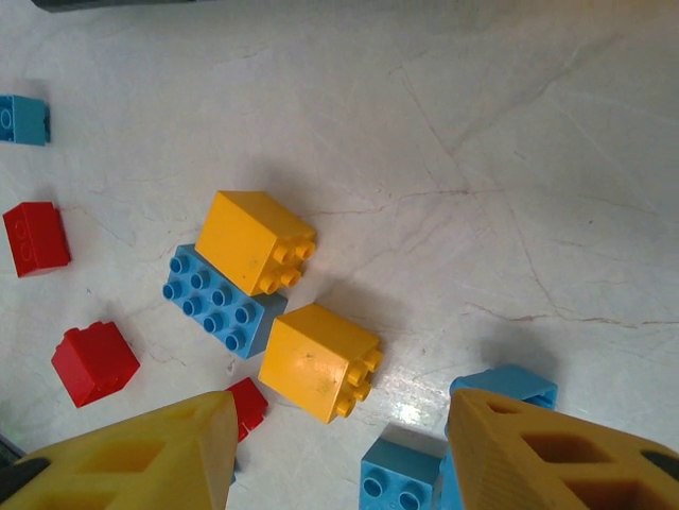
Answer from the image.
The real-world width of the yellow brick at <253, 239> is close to 5.1 centimeters.
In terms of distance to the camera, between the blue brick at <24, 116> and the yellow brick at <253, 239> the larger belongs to the blue brick.
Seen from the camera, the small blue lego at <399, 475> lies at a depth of 17.1 centimeters.
